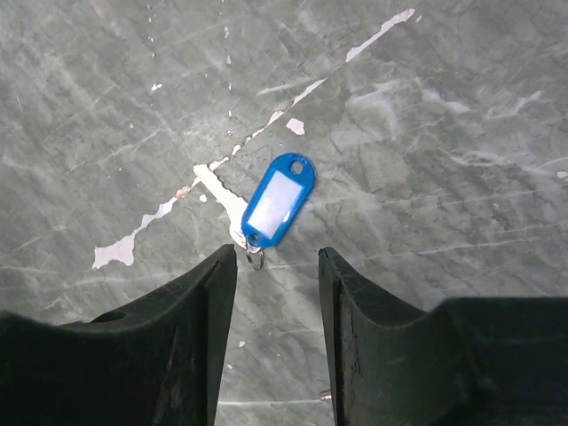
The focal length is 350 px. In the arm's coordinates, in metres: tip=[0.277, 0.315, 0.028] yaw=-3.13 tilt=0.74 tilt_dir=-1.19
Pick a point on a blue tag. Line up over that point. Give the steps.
Blue tag: at (285, 188)
Going straight down, the gripper lands at: (296, 238)
Offset right in the image ~ -0.005 m
Offset up in the image ~ 0.024 m
Image right, in the arm's axes = (cos(yaw), sin(yaw)) = (cos(-3.13), sin(-3.13)) = (-1.000, -0.012)
Image up, in the arm's axes = (-sin(yaw), cos(yaw)) = (0.012, -1.000)
Move = offset right * image right + offset up * image up = -0.005 * (-1.000, -0.012) + 0.024 * (0.012, -1.000) = (0.005, -0.024) m
Goal = tip + move = (0.277, 0.315) + (0.005, -0.024) = (0.282, 0.291) m
Distance to move = sqrt(0.005**2 + (-0.024)**2) = 0.025 m
Lined up before moving (within 0.02 m)? 0.025 >= 0.02, so no
